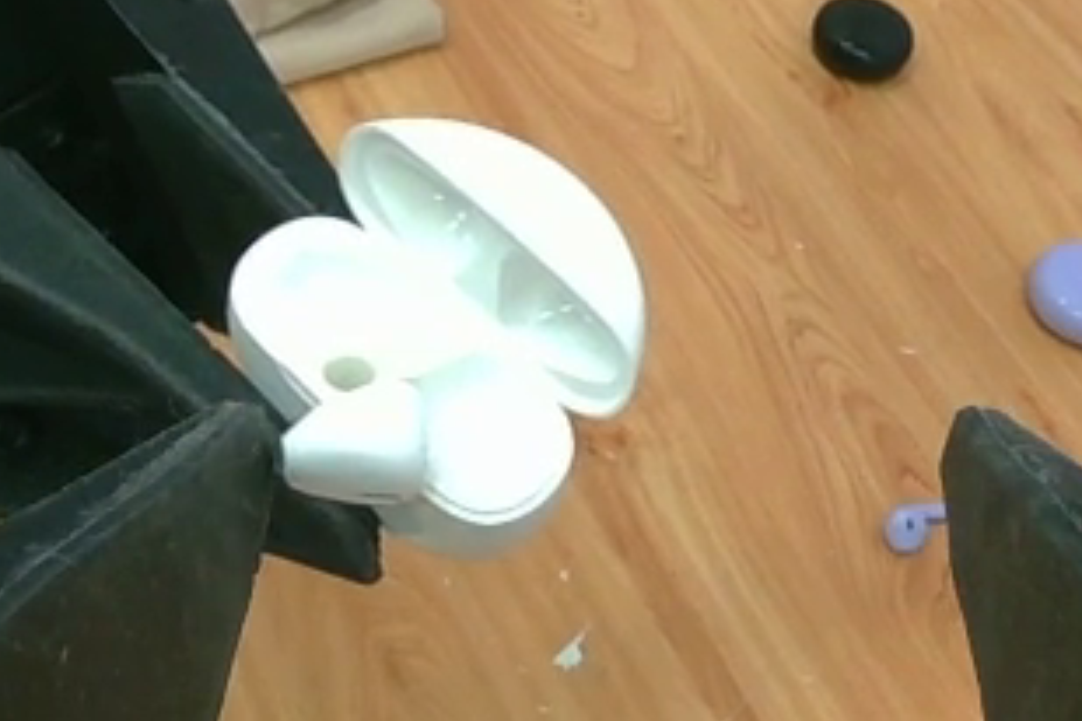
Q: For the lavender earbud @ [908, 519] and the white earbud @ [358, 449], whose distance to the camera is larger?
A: the lavender earbud
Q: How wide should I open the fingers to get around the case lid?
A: 0.02 m
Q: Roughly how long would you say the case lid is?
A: 0.04 m
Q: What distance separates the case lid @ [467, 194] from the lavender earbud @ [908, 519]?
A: 0.37 m
